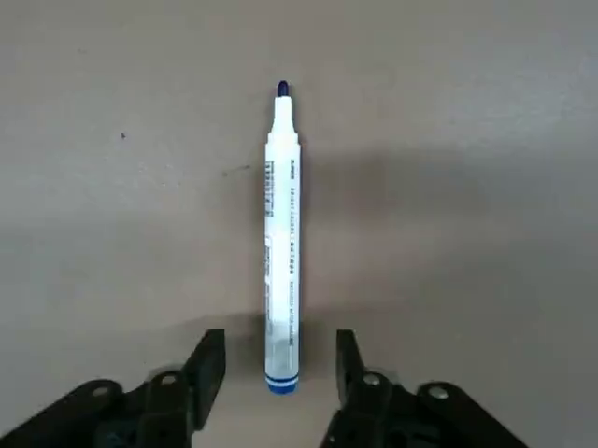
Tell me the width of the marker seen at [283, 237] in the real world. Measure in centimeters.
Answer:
1.5
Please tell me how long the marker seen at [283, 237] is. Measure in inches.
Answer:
5.4
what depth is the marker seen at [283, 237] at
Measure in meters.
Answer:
0.154
